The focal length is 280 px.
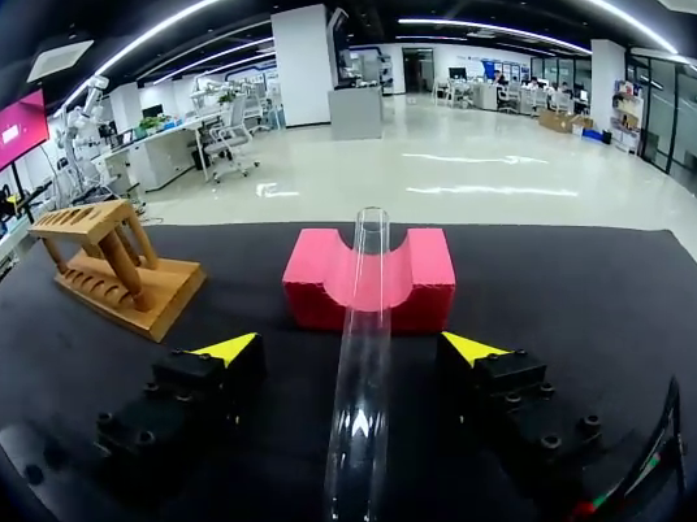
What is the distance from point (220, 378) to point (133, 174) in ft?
14.555

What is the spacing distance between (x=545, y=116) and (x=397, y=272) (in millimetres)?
6027

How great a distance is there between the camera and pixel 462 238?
0.200 meters

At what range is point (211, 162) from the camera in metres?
3.074

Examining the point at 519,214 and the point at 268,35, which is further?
the point at 268,35

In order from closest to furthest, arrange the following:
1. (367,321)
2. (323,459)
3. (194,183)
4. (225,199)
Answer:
(323,459) < (367,321) < (225,199) < (194,183)

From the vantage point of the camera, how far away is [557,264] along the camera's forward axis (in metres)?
0.162

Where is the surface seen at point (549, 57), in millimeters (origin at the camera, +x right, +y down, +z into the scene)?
(4766, -4720, 3785)

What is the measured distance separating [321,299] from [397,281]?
38mm

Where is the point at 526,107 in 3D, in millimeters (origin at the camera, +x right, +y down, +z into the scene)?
(3966, -3371, 4465)

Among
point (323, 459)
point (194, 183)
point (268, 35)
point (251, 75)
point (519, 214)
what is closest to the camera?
point (323, 459)

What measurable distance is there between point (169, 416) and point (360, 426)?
6.8 centimetres

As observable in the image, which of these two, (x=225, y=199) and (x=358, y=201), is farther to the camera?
(x=225, y=199)

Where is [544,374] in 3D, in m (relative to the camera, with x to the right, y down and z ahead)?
(0.059, 0.037, 0.064)

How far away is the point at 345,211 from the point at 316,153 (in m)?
1.537

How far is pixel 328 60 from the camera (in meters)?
3.713

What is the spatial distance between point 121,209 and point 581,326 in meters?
0.273

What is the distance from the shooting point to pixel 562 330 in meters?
0.120

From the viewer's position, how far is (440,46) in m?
4.435

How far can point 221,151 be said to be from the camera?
2549 millimetres

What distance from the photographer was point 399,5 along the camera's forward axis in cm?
338.5

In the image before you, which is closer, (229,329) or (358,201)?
(229,329)

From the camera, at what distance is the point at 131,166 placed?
2757 millimetres
